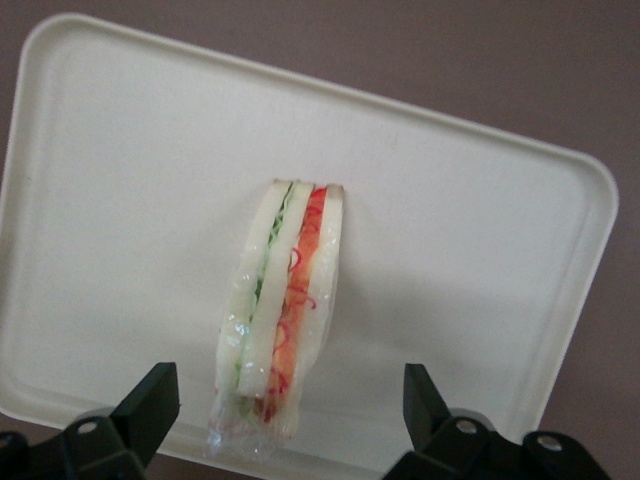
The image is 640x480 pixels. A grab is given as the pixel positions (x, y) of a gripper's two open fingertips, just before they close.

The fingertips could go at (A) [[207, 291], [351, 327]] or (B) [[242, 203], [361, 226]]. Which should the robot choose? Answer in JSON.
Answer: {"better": "A", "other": "slips"}

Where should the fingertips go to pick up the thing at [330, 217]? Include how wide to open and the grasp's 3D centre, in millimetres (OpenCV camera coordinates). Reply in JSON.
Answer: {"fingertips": [[211, 292], [348, 320]], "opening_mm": 74, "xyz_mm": [-22, 33, 205]}

